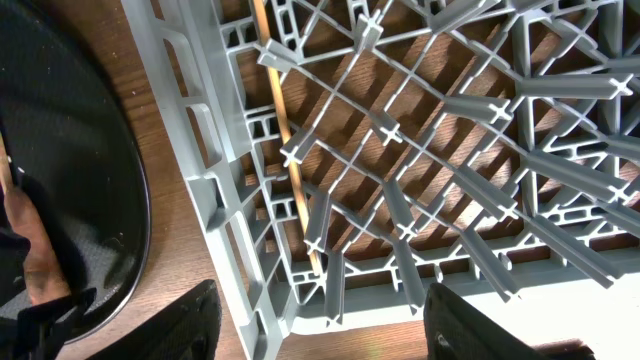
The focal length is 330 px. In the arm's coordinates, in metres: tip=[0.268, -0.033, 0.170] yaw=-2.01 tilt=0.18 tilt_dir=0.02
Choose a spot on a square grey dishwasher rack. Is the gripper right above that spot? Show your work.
Square grey dishwasher rack: at (463, 99)
Where the gripper would land: (336, 165)
Offset right in the picture ≈ 0.077 m
Offset up in the picture ≈ 0.054 m
Picture right, in the arm's axes = (cos(yaw), sin(yaw)) = (cos(-2.01), sin(-2.01)) = (-0.425, -0.905)
Picture up, in the arm's axes = (-sin(yaw), cos(yaw)) = (0.905, -0.425)
Move = offset right × picture right + offset up × picture up = 0.077 × (-0.425, -0.905) + 0.054 × (0.905, -0.425) = (0.016, -0.093) m
Target = tip + move = (0.268, -0.033) + (0.016, -0.093) = (0.284, -0.126) m
Length of the move = √(0.016² + (-0.093)²) = 0.094 m
Lined up (within 0.02 m)? 0.094 ≥ 0.02, so no
